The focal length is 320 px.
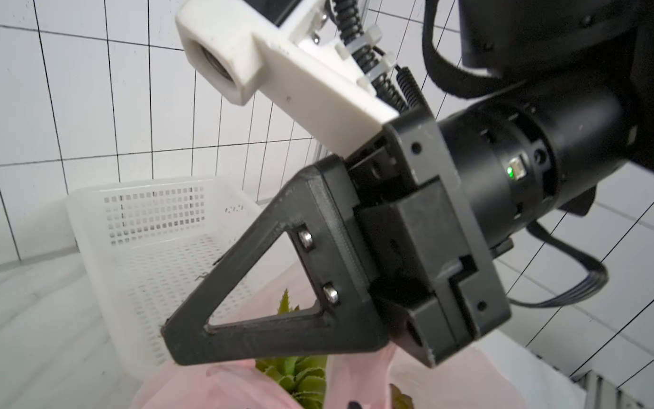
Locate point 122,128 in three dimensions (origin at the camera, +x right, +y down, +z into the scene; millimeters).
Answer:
(-328, -113, 493)

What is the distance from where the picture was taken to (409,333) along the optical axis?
0.101 meters

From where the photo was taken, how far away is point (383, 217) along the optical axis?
0.101m

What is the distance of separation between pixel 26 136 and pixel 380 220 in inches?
20.66

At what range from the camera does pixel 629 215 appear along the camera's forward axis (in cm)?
54.2

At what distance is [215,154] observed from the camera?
648mm

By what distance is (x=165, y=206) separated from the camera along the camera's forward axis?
21.01 inches

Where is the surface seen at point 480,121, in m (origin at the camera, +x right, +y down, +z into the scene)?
(0.056, -0.028, 0.128)

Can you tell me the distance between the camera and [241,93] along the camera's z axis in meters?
0.125

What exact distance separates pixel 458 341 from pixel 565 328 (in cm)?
67.3

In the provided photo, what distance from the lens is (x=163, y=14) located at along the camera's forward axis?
0.477 m

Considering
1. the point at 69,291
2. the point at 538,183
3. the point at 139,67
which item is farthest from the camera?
the point at 139,67

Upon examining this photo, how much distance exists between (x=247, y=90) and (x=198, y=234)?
0.513m

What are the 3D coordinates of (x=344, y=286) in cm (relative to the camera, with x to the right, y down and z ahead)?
(0.6, 2.8, 11.2)

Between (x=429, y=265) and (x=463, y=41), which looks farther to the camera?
(x=463, y=41)

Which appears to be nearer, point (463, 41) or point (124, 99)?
point (463, 41)

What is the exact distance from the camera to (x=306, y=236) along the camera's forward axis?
112mm

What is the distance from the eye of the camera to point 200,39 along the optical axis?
0.112 meters

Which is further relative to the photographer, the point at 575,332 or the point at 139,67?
the point at 575,332

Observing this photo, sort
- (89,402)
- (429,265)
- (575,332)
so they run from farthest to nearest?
(575,332) → (89,402) → (429,265)

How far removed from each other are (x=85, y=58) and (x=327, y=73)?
1.562ft

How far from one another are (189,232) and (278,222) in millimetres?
523
